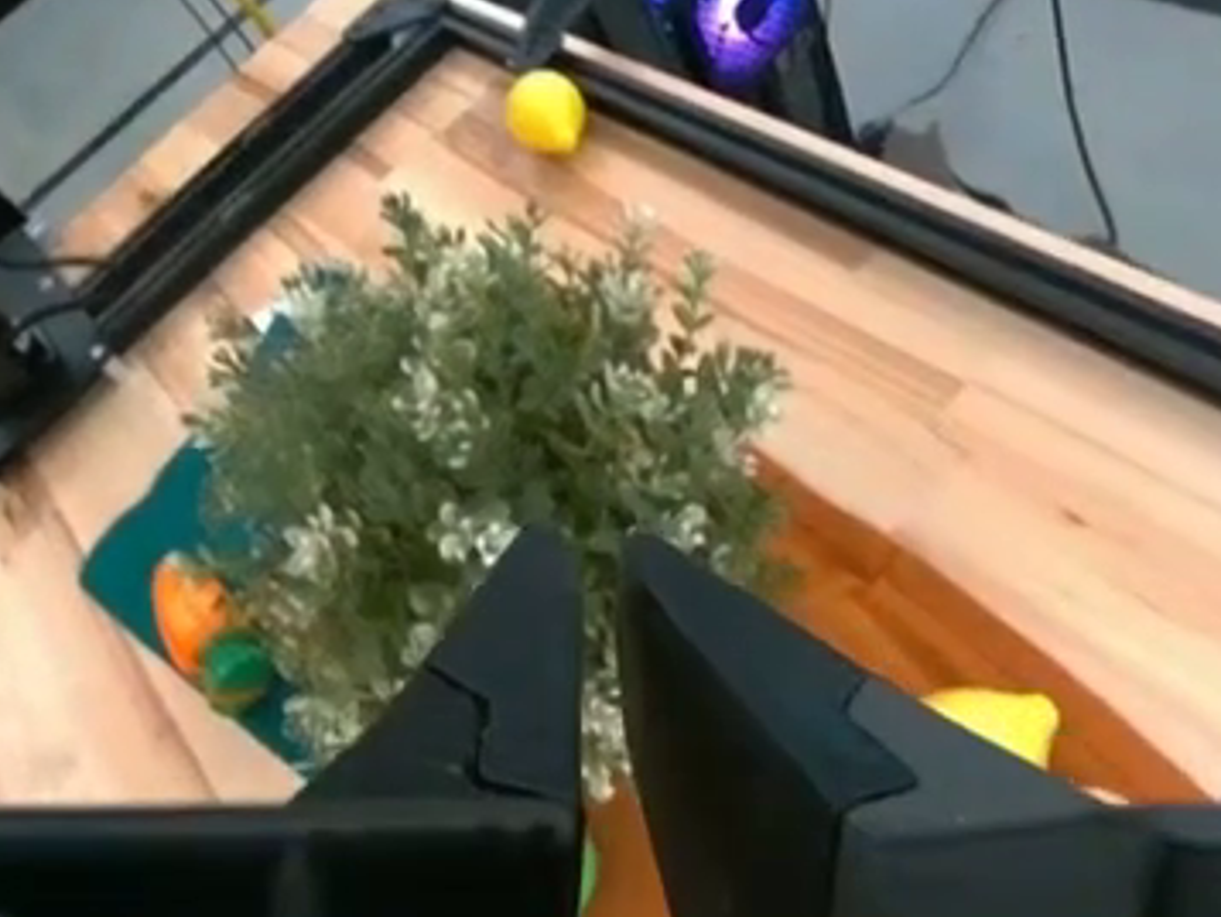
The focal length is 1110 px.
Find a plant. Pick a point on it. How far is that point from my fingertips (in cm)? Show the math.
Where the fingertips would meet: at (568, 580), depth ≈ 10.9 cm
Plant: at (490, 395), depth ≈ 28.3 cm
Ahead = object depth - fingertip depth = 28.3 - 10.9 = 17.4 cm
Right of the fingertips ≈ -0.3 cm
Down from the fingertips ≈ -1.8 cm
Straight-line distance = √(ahead² + right² + down²) = √(17.4² + (-0.3)² + (-1.8)²) = 17.5 cm
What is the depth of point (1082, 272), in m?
0.44
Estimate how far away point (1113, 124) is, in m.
1.48
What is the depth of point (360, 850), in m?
0.04
